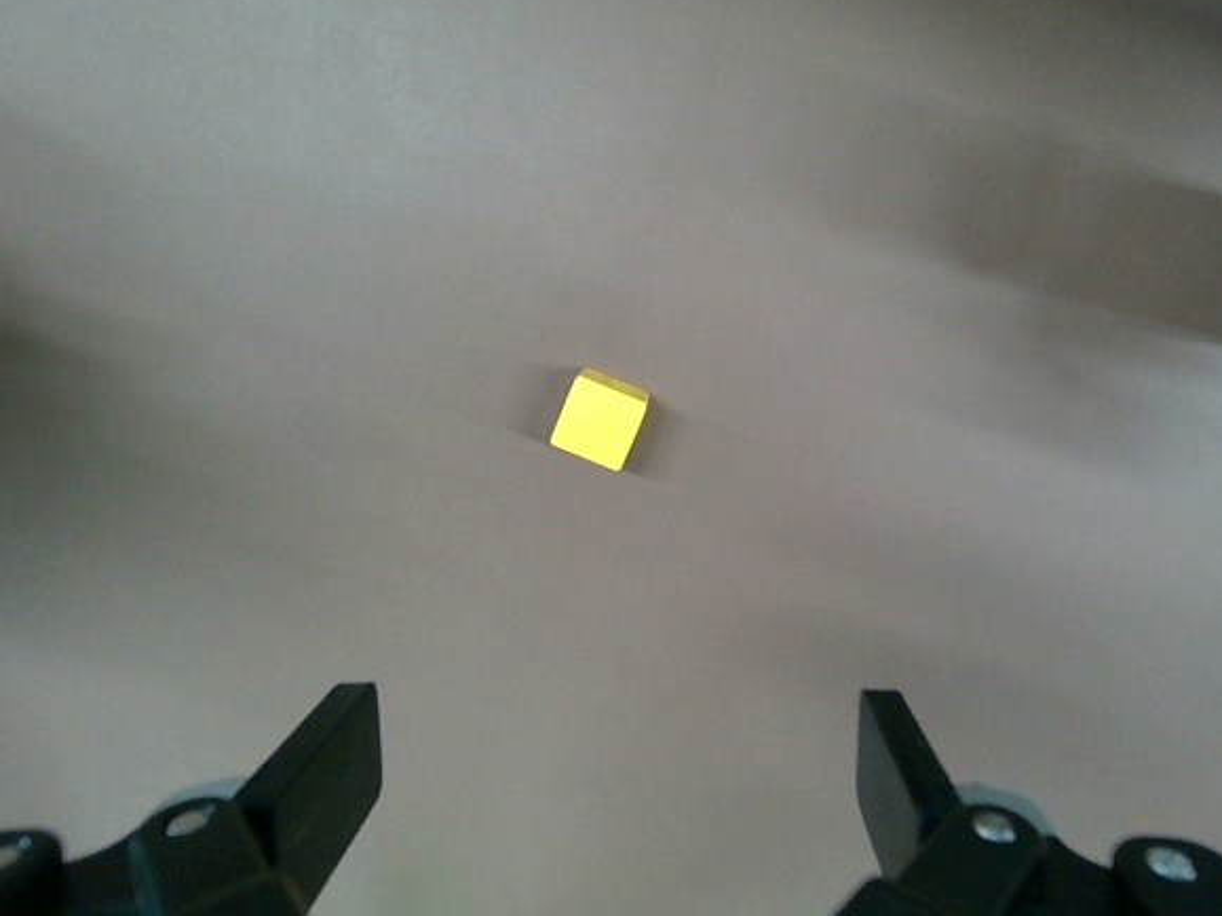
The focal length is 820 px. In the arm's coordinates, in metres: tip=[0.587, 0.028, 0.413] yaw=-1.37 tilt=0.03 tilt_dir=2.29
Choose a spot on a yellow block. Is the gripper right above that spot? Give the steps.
Yellow block: pixel (602, 414)
Where the gripper would land: (674, 422)
Offset right in the image: about -0.044 m
Offset up in the image: about 0.012 m
Image right, in the arm's axes = (cos(yaw), sin(yaw)) = (cos(-1.37), sin(-1.37)) = (0.199, -0.980)
Image up, in the arm's axes = (-sin(yaw), cos(yaw)) = (0.980, 0.199)
Move = offset right * image right + offset up * image up = -0.044 * (0.199, -0.980) + 0.012 * (0.980, 0.199) = (0.003, 0.046) m
Goal = tip + move = (0.587, 0.028) + (0.003, 0.046) = (0.590, 0.074) m
Length of the move = sqrt(0.003^2 + 0.046^2) = 0.046 m
Lined up (within 0.02 m)? 0.046 >= 0.02, so no
